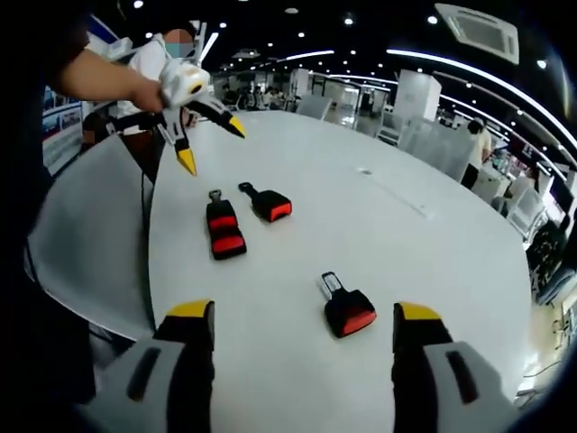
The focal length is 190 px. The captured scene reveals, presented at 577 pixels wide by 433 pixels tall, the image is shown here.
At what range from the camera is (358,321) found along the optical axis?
0.18 metres

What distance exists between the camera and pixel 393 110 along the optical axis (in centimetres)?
413.5

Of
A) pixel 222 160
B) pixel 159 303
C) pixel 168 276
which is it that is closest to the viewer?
pixel 159 303

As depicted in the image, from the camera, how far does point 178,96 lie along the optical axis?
0.687ft

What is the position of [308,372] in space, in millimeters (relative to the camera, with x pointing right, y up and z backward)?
(15, -158, -154)

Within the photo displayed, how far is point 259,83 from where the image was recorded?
5.40 meters

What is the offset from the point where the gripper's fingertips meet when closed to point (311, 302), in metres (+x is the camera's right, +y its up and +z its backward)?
(0.017, -0.040, -0.098)

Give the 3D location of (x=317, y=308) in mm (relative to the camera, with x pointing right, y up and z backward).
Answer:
(28, -108, -217)

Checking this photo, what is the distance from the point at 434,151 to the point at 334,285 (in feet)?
3.35

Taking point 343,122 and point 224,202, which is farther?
point 343,122

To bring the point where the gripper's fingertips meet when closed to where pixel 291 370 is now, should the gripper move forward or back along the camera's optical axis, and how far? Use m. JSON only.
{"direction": "forward", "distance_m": 0.029}

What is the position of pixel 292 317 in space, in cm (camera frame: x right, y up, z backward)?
(-0.3, -11.3, -20.6)

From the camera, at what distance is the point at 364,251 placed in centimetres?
30.0

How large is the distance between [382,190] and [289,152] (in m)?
0.35

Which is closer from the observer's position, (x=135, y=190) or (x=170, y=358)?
(x=170, y=358)

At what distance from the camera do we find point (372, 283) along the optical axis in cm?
25.0

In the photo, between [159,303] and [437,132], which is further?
[437,132]

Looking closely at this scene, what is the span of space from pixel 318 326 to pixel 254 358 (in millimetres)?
83

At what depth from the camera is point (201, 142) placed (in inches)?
28.68

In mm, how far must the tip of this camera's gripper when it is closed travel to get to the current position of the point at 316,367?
100

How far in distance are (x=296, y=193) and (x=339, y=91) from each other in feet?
22.33

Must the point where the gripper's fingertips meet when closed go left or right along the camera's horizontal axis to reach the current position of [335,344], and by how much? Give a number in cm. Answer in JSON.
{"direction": "right", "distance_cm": 4.2}

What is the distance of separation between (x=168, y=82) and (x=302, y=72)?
693.1 cm

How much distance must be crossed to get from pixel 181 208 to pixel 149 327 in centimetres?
24.9

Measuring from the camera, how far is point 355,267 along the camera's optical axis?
0.894 feet

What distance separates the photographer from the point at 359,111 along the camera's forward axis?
17.437 ft

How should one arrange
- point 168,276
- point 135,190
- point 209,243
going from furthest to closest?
point 135,190
point 209,243
point 168,276
